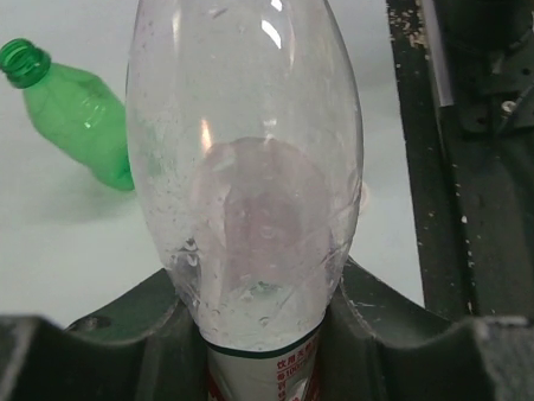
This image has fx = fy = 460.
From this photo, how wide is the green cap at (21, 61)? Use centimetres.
Measured across, the green cap at (21, 61) comes to 3.2 cm.
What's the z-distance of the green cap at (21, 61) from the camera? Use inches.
The green cap at (21, 61) sits 11.8 in from the camera.
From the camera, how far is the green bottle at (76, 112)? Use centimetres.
The depth of the green bottle at (76, 112) is 32.7 cm.
